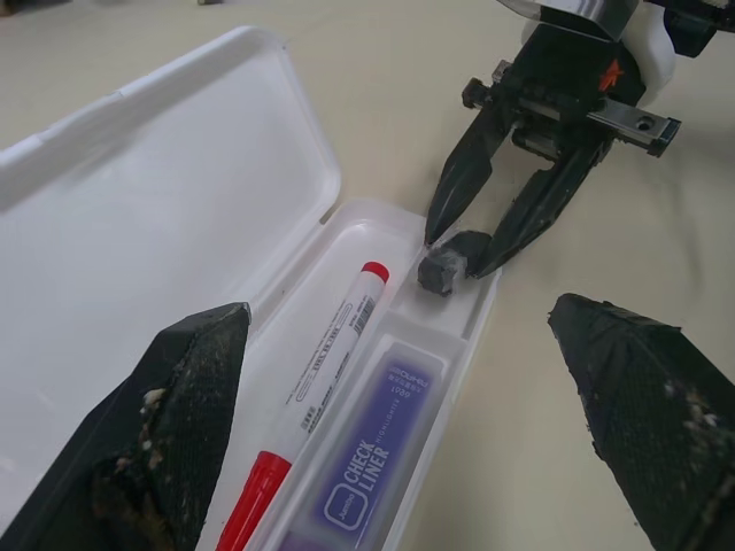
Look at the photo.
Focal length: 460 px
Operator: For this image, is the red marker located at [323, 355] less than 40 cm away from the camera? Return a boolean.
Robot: true
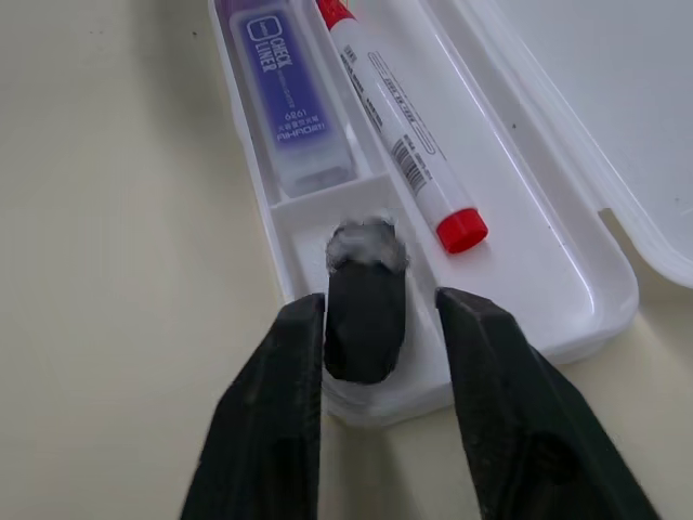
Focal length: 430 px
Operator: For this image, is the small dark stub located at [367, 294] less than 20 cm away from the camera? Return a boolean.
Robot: true
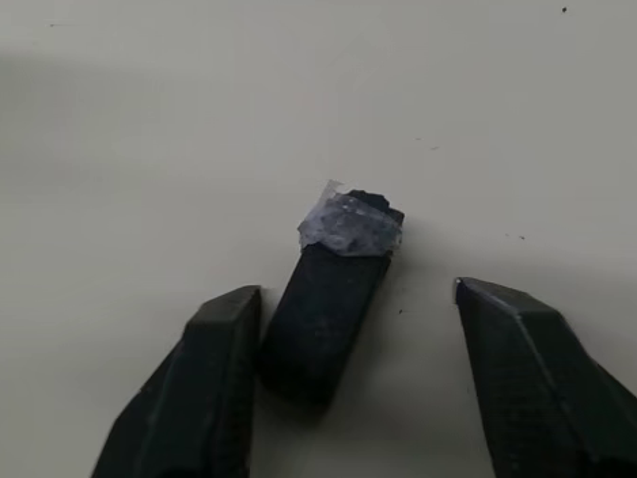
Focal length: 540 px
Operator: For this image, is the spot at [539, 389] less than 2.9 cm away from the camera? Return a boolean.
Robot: false
